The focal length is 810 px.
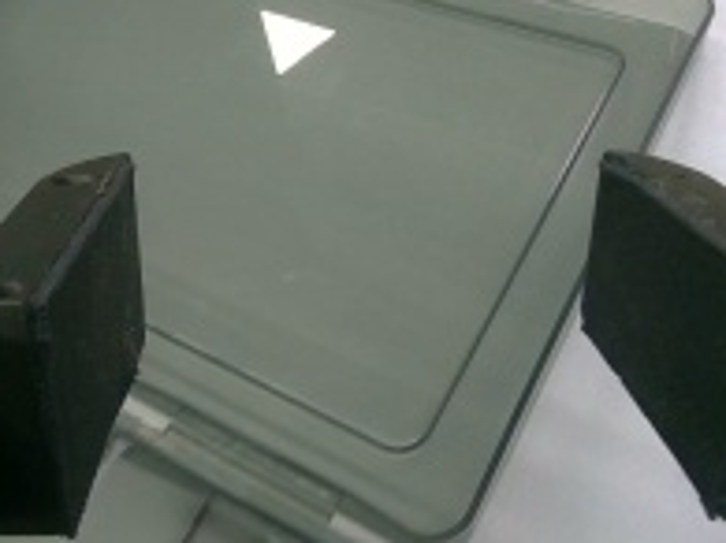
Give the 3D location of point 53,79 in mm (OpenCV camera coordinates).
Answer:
(-86, -54, 218)

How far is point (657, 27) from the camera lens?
7.50 inches

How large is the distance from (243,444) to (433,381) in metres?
0.041

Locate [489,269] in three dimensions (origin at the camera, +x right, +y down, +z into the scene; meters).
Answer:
(0.026, -0.001, 0.173)

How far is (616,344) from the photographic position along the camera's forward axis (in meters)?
0.101

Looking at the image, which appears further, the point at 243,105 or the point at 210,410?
the point at 243,105

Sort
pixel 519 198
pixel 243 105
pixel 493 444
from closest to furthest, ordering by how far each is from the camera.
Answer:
pixel 493 444 → pixel 519 198 → pixel 243 105

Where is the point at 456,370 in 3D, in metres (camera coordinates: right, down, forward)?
(0.018, 0.020, 0.165)

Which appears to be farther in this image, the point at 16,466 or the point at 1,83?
the point at 1,83

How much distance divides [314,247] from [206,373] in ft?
0.120

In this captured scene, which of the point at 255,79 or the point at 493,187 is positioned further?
the point at 255,79

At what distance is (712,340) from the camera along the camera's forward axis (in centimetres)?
8.2

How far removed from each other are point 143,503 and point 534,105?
12.2cm

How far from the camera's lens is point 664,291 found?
9.0 cm

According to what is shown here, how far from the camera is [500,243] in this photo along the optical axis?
0.175 metres

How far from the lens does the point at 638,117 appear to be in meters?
0.181

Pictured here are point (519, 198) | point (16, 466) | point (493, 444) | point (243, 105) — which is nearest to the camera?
point (16, 466)

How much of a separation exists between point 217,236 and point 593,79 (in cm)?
9.4

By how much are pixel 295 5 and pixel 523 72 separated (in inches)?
2.57

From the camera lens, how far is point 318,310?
176 millimetres

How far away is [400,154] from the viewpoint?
18.9 centimetres

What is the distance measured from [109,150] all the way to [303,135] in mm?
52

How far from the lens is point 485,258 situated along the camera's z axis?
174 mm
